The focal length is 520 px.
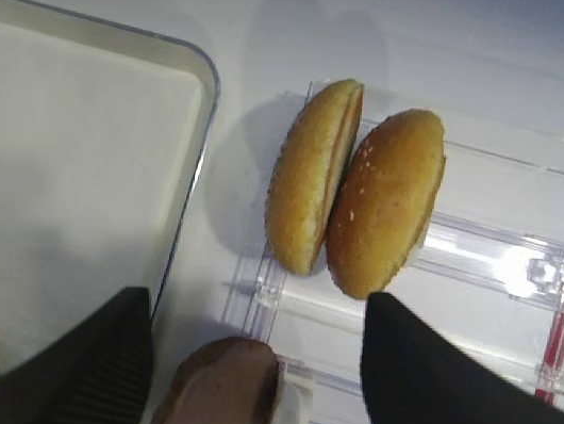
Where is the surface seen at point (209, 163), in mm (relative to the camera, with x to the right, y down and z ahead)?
(-45, -30, 320)

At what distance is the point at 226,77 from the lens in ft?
1.06

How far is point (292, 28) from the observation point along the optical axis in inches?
12.77

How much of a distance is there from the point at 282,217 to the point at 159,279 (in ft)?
0.40

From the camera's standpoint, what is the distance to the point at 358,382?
30.7cm

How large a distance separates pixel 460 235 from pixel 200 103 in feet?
0.58

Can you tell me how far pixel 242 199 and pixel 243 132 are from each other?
42mm

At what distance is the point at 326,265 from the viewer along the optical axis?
0.31m

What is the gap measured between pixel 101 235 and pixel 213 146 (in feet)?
0.29

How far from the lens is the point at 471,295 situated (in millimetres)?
308

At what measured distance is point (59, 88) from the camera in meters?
0.33

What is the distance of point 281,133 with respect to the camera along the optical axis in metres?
0.32

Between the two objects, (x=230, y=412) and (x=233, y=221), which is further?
(x=233, y=221)

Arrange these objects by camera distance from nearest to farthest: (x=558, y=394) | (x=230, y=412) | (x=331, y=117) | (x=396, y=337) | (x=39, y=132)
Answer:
1. (x=396, y=337)
2. (x=331, y=117)
3. (x=230, y=412)
4. (x=558, y=394)
5. (x=39, y=132)

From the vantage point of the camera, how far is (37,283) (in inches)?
12.47

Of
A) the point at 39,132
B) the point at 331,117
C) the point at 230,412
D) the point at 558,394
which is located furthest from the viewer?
the point at 39,132

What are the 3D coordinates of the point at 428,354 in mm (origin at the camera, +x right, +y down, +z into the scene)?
(25, 24, 90)

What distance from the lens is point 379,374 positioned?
0.11 m

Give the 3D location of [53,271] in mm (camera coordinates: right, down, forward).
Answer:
(-140, 36, 317)

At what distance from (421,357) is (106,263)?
262mm

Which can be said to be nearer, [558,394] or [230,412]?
[230,412]

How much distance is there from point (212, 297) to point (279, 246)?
0.326 feet

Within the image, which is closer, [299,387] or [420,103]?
[299,387]
